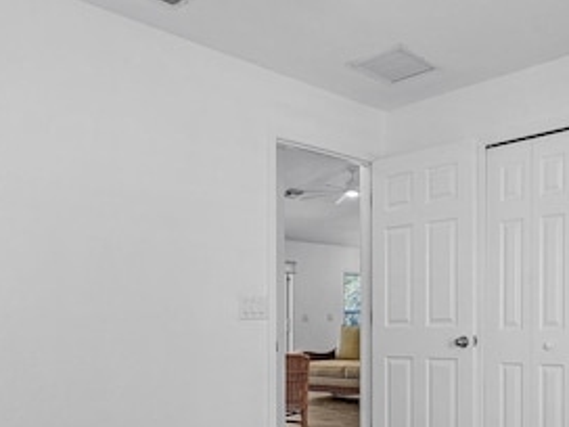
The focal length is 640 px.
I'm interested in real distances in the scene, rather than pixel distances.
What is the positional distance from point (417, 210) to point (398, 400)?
47.0 inches

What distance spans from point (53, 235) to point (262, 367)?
1195mm

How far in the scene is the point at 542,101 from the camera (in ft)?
11.2

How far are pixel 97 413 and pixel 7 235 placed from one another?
2.68 ft

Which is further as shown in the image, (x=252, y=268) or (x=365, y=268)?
(x=365, y=268)

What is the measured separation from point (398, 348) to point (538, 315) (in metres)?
0.97

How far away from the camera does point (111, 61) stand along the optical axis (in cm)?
320

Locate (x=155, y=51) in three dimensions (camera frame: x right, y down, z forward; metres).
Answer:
(-0.57, -0.74, 3.34)

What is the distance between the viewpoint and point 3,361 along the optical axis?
8.91ft

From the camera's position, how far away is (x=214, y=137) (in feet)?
11.4

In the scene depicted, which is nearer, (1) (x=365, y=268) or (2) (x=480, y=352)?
(2) (x=480, y=352)

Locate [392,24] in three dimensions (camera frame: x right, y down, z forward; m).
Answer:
(0.53, -0.89, 3.12)

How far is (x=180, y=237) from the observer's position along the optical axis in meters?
3.27

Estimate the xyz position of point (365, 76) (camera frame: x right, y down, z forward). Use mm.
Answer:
(480, -774, 3759)

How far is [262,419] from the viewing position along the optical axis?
3378mm

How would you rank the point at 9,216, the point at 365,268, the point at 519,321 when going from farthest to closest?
the point at 365,268, the point at 519,321, the point at 9,216

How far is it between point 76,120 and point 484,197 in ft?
6.88

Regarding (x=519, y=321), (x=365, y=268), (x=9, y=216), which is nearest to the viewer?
(x=9, y=216)

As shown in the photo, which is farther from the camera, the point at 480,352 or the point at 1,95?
the point at 480,352

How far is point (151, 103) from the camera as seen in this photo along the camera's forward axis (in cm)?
329

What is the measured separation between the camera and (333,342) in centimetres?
1130

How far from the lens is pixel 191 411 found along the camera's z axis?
318cm

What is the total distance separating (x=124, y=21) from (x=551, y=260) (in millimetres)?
2380
